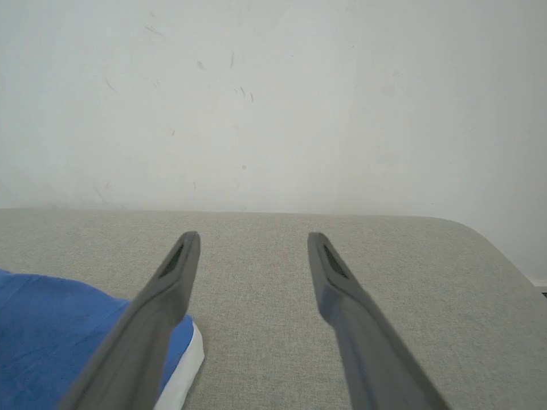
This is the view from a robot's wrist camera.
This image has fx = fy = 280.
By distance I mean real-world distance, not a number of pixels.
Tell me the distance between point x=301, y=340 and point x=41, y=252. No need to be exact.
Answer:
415 mm
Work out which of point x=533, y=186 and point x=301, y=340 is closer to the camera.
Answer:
Point x=301, y=340
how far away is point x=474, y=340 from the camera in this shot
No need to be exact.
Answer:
310 mm
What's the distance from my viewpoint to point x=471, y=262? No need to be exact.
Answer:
434 mm
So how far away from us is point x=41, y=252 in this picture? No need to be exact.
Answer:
412 mm
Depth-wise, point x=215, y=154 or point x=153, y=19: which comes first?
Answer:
Point x=153, y=19
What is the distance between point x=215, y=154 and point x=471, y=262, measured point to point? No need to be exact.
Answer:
515 mm
